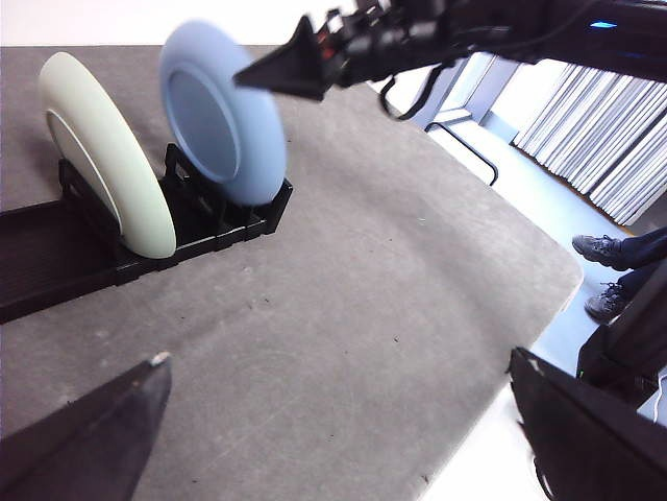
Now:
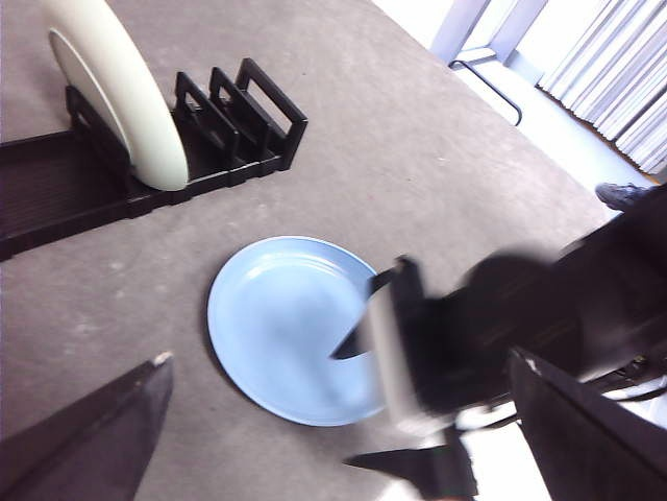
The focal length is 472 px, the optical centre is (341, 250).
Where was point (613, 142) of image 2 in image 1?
[587, 196]
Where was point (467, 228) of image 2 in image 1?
[448, 286]
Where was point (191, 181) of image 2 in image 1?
[178, 247]
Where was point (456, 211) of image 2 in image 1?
[437, 270]
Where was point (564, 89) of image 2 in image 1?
[537, 146]
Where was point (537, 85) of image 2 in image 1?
[511, 142]
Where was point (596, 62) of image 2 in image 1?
[566, 121]
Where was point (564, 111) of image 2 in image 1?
[538, 167]
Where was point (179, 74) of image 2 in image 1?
[169, 145]
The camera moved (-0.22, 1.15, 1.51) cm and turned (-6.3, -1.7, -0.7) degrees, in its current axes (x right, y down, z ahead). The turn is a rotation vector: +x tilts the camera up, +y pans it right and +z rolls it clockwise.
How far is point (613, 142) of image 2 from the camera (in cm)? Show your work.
In image 1: (587, 196)
Lens distortion: small
Corrected for the turn = (587, 196) rotated by (6.3, 1.7, 0.7) degrees = (611, 144)
Disparity in x = 611 - 613 = -2 px, too small to triangulate
Depth by eye: about 329.3 cm
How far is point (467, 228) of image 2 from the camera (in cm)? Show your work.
In image 1: (448, 286)
Lens distortion: small
Corrected for the turn = (448, 286) rotated by (6.3, 1.7, 0.7) degrees = (462, 235)
Disparity in y = 235 - 228 = 7 px, too small to triangulate
Depth by eye: about 68.4 cm
